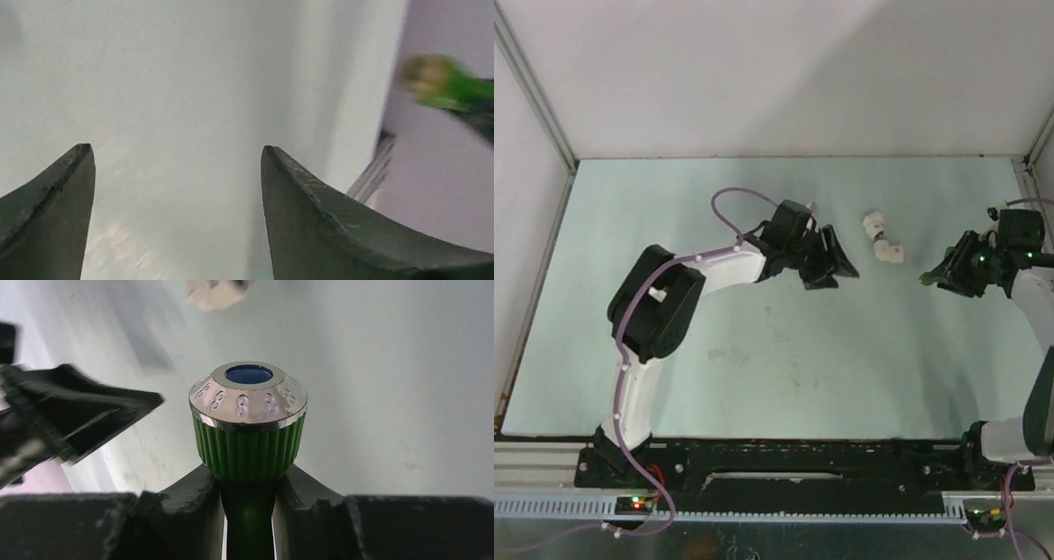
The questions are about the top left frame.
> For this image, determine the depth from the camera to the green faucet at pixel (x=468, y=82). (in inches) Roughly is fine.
About 9 inches from the camera.
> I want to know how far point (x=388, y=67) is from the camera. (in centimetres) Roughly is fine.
Maybe 53 centimetres.
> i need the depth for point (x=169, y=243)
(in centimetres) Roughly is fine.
Depth: 27 centimetres.
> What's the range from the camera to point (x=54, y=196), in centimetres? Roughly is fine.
It's roughly 10 centimetres from the lens.
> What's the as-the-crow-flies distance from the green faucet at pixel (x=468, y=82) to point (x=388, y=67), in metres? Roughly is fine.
Roughly 0.30 metres in a straight line.
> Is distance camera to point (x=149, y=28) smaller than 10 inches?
Yes.
